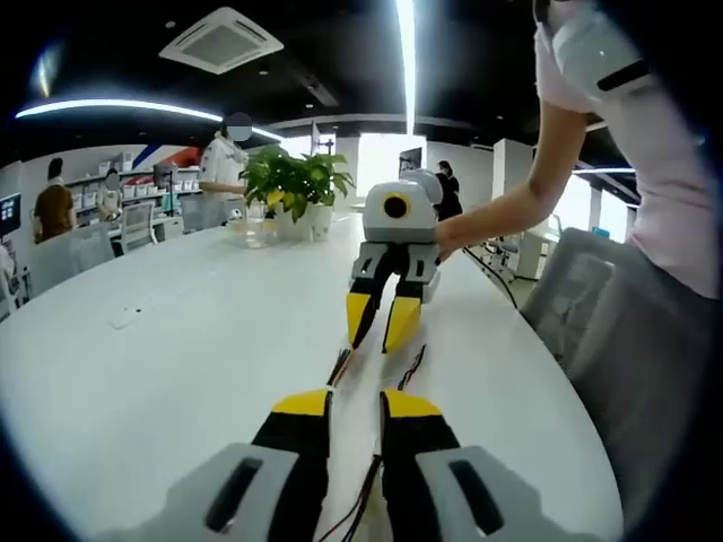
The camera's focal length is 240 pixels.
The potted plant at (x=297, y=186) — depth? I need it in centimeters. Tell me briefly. Roughly 67.4 centimeters.
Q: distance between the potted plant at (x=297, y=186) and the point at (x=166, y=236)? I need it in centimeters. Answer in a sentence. It's about 260.4 centimeters.
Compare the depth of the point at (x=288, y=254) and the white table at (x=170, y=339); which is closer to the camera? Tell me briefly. the white table at (x=170, y=339)
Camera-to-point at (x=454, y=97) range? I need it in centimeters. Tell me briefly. Around 297.4 centimeters.
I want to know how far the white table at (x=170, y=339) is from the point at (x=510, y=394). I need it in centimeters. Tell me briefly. Roughly 37.3 centimeters in a straight line.
